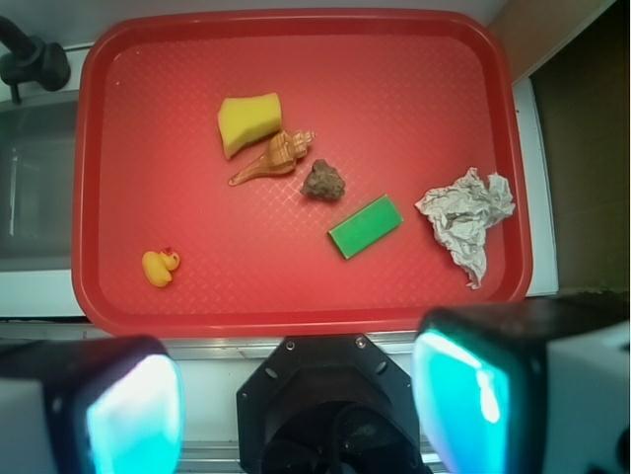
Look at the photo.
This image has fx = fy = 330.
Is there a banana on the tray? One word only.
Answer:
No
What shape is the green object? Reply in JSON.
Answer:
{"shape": "rectangular"}
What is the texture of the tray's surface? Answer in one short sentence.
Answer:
The red surface has a fine, raised criss-cross pattern.
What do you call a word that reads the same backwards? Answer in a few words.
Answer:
It's called a palindrome.
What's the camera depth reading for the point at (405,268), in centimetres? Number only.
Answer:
29.1
